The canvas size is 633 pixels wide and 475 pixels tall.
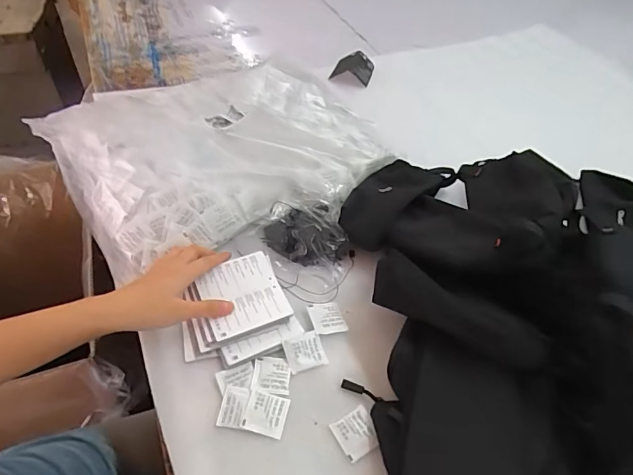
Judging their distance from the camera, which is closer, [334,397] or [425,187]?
[334,397]

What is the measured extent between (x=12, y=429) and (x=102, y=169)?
1.359 ft

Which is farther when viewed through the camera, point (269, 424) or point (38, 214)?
point (38, 214)

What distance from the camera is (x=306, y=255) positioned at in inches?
22.05

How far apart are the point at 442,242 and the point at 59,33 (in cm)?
221.6

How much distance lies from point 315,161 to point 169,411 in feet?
1.261

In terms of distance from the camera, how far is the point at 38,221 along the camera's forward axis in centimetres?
93.1

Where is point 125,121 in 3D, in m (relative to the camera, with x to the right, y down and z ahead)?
(-0.280, -0.169, 0.636)

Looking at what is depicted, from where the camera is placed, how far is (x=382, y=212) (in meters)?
0.582

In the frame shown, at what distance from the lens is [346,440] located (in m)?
0.424

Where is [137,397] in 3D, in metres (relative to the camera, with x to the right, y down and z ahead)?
(-0.296, 0.265, 0.719)

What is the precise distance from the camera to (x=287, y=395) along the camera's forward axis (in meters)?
0.451

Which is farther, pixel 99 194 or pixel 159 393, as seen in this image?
pixel 99 194

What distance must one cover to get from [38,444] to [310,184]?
43.7 centimetres

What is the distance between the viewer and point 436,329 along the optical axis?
0.434 m

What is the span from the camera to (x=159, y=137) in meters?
0.601

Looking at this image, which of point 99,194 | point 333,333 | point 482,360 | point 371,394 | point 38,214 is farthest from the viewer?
point 38,214

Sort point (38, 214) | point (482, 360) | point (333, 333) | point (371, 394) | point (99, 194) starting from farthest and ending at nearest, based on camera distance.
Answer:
1. point (38, 214)
2. point (99, 194)
3. point (333, 333)
4. point (371, 394)
5. point (482, 360)

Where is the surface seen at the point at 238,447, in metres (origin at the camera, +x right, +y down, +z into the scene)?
(-0.074, 0.200, 0.416)

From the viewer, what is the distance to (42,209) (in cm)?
92.6

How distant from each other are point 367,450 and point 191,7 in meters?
1.100

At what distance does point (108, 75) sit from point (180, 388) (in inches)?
27.20

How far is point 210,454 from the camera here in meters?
0.411
